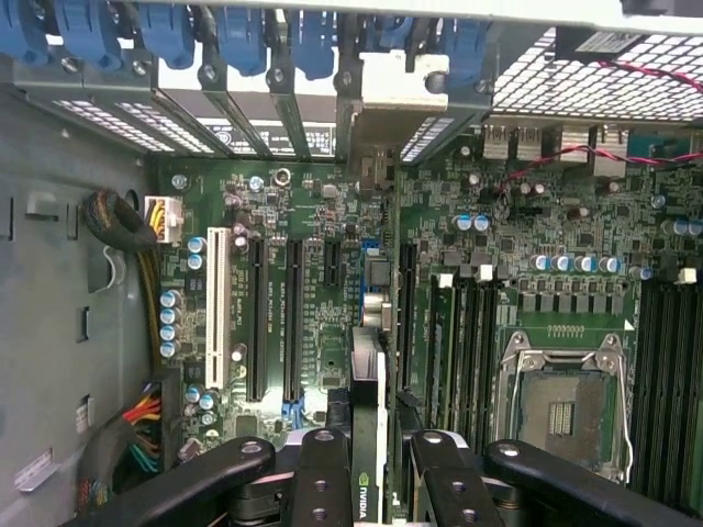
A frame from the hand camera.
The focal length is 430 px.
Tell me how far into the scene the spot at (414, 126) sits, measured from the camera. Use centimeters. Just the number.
15.1
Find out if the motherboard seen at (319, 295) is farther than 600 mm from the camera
No
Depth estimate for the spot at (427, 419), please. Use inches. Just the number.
9.7
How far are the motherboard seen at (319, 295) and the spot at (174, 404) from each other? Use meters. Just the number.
0.096
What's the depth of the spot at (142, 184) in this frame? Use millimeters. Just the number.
227
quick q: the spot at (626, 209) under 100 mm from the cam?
No
